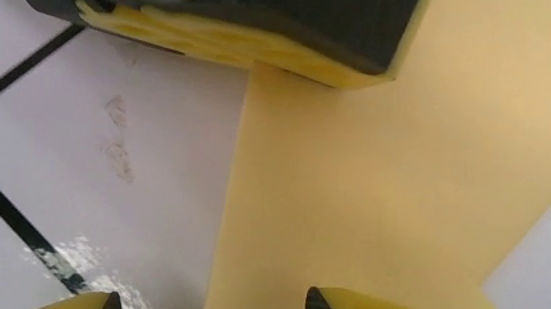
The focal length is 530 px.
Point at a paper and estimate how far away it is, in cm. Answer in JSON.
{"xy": [392, 191], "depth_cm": 13.2}
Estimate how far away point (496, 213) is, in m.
0.133
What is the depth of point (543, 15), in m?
0.156
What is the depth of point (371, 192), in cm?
13.2
